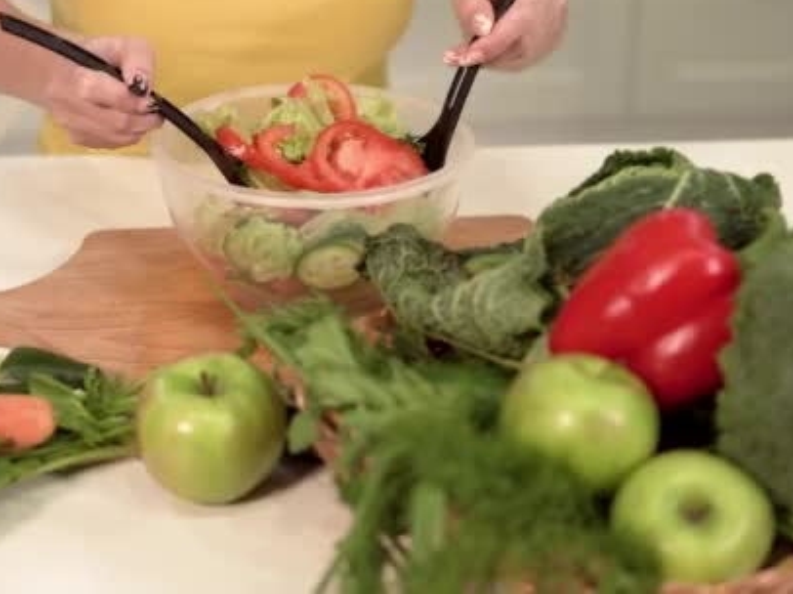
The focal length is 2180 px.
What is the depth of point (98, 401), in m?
1.274
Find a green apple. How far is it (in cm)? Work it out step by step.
Position in the image: (583, 417)
Endpoints: (508, 389), (657, 444)
Size in the image = sqrt((657 - 508)**2 + (444 - 389)**2) = 159 px
Actual size ~ 7.8 cm
Distance from the camera = focal length * actual size / size in the image = 2180 * 7.8 / 159 = 106.9 cm
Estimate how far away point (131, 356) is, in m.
1.370
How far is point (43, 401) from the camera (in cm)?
124.2
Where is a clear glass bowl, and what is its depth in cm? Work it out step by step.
Position in the image: (295, 221)
Endpoints: (170, 213), (456, 202)
Size in the image = sqrt((456 - 170)**2 + (213 - 202)**2) = 286 px
Actual size ~ 17.8 cm
Distance from the camera = focal length * actual size / size in the image = 2180 * 17.8 / 286 = 135.7 cm
